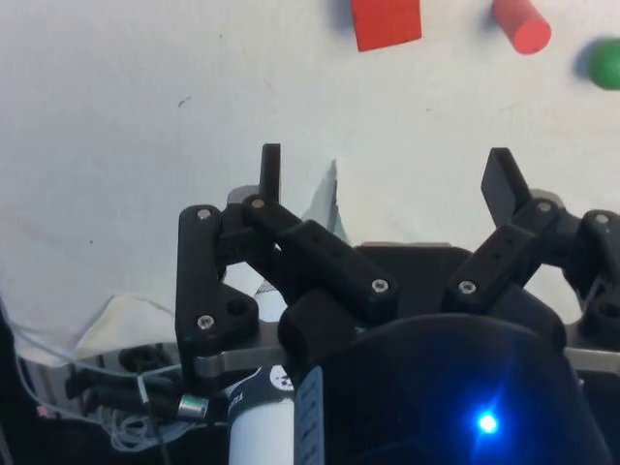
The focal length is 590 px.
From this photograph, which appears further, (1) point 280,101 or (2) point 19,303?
(2) point 19,303

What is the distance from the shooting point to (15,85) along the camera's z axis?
1.723ft

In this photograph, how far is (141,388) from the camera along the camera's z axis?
32.87 inches

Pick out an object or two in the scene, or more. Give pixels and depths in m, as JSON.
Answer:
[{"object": "cylinder", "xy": [522, 23], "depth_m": 0.436}, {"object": "ball", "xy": [605, 63], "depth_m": 0.496}]

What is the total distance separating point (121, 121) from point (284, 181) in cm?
16.5

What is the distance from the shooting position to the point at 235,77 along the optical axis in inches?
20.56

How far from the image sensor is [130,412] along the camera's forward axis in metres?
0.883

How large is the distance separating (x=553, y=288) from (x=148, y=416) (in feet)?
1.956

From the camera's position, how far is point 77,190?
60.7 centimetres

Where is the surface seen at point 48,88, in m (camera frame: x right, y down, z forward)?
(-0.234, -0.137, 0.528)

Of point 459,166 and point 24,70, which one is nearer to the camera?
point 24,70

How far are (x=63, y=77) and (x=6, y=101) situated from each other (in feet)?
0.203

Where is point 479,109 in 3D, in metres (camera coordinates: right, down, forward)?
(0.155, -0.124, 0.550)

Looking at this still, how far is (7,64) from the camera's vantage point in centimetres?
51.1

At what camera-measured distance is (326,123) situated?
557 millimetres

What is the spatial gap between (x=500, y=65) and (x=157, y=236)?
0.391 meters

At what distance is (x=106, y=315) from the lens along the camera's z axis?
2.411ft
